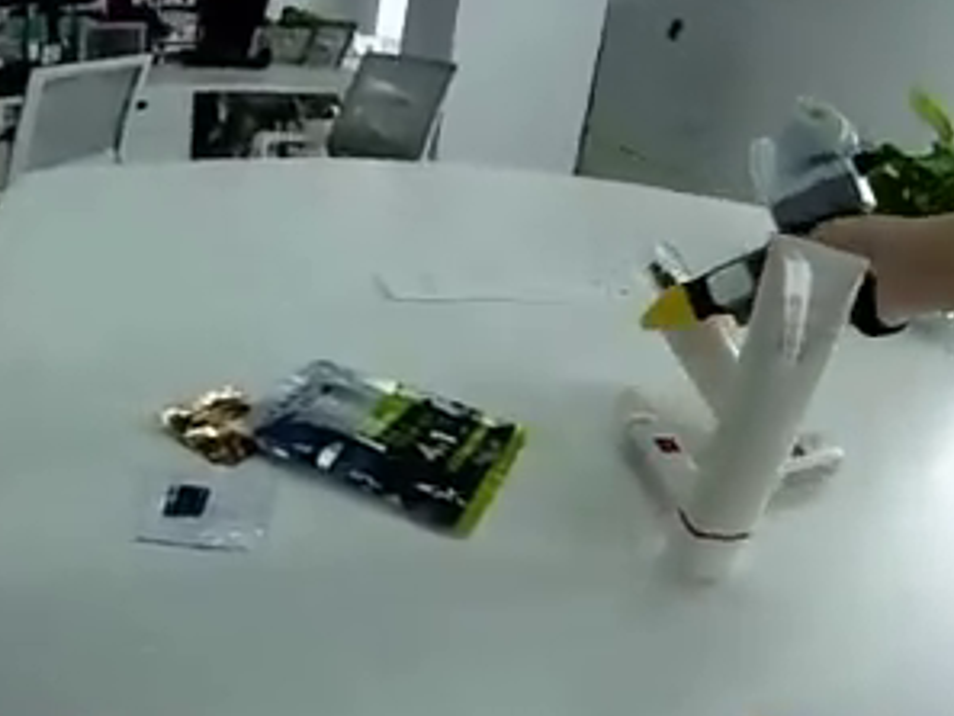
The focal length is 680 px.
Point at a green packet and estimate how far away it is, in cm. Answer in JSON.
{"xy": [425, 454], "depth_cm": 39.9}
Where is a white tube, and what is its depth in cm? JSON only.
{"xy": [811, 280], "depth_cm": 25.0}
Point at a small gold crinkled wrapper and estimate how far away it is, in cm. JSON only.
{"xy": [210, 425], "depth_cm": 39.6}
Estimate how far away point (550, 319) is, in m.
0.60
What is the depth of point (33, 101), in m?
1.24
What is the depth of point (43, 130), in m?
1.33
